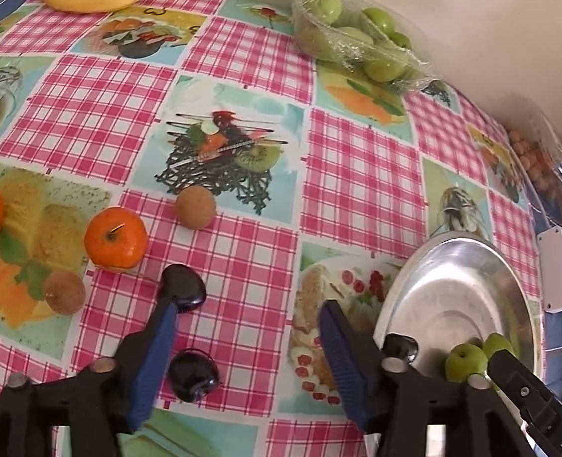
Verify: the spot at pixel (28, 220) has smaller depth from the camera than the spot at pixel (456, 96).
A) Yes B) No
A) Yes
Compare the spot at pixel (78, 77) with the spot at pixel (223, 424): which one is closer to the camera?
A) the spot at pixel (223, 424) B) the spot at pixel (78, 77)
A) the spot at pixel (223, 424)
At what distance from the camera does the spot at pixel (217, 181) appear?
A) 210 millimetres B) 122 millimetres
A) 210 millimetres
